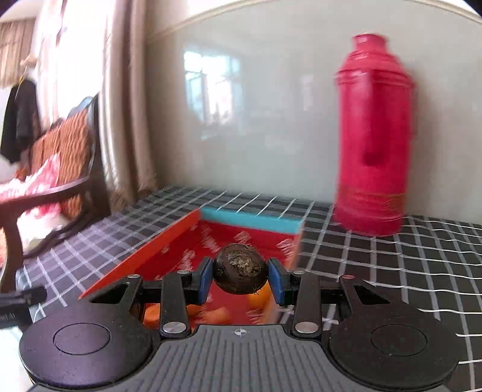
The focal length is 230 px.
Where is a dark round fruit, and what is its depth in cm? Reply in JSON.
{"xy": [240, 271], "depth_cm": 11.6}
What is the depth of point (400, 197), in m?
0.315
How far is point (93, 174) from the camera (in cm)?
67.8
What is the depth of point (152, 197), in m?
0.587
